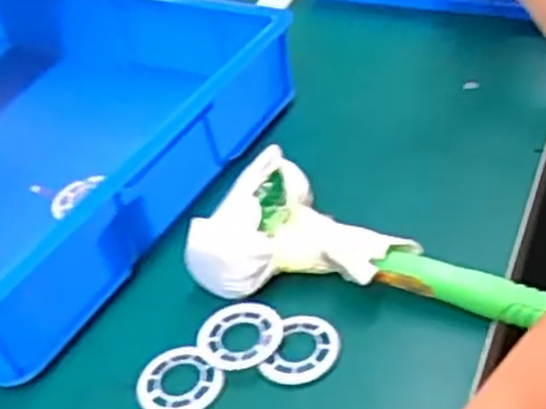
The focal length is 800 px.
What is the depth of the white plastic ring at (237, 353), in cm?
57.0
